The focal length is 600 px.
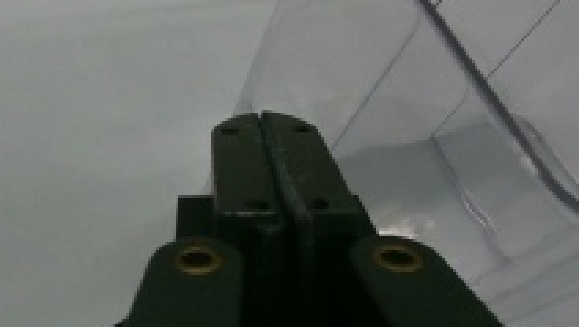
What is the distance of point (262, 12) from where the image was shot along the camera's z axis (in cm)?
21.2

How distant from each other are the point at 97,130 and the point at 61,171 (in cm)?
1.7

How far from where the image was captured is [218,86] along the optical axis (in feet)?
0.61

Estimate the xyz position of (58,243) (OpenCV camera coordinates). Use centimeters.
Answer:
(-5.8, 2.0, 14.5)

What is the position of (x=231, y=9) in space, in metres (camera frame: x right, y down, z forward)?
(-0.021, -0.054, 0.207)

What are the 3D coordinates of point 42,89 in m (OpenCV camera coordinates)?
(-0.072, -0.022, 0.166)

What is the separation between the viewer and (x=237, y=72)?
0.633 ft

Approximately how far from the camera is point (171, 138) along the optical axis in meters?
0.17

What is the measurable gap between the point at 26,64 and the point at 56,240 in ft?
0.19

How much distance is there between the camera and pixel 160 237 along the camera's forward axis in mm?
155

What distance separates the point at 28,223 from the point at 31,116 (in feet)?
0.11

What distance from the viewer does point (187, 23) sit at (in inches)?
7.75

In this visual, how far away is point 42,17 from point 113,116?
44mm

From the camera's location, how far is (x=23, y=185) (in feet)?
0.49

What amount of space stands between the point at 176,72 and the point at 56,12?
44 mm

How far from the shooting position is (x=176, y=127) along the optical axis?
17.4 cm

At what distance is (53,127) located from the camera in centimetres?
16.1
